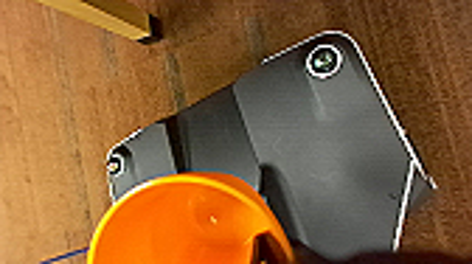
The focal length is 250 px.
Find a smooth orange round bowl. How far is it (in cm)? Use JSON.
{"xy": [192, 217], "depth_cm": 16.8}
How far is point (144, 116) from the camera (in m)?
0.96
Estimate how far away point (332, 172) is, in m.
0.41
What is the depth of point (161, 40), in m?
0.92
